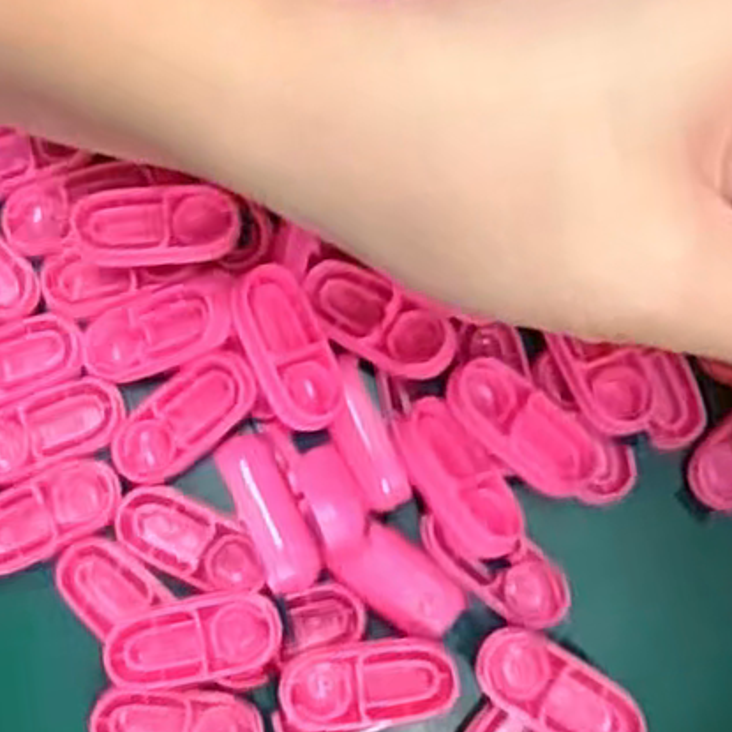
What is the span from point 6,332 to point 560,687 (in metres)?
0.134

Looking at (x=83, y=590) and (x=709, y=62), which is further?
(x=83, y=590)

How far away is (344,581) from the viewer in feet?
0.830

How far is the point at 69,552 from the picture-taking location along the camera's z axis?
9.87 inches

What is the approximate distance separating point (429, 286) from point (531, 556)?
92 mm

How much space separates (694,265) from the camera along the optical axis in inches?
6.75

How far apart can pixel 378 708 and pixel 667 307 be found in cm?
10.9

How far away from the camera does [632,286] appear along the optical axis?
0.555ft

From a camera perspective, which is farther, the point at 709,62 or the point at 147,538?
the point at 147,538

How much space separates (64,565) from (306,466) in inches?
2.13

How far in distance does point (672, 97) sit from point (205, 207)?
0.379 ft

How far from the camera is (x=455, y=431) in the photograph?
0.814ft

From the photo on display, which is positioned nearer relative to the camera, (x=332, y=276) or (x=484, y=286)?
(x=484, y=286)

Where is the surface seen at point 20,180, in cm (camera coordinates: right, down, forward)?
(-7.5, -4.0, 26.1)

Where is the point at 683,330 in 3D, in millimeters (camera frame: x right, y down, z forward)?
(45, -5, 175)

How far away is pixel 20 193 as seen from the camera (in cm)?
26.1

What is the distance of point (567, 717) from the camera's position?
24.0 centimetres

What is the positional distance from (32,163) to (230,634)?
0.108 m

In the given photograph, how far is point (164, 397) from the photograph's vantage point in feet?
0.836

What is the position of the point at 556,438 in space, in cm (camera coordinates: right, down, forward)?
(3.8, 1.4, 24.7)

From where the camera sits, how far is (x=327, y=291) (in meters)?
0.255
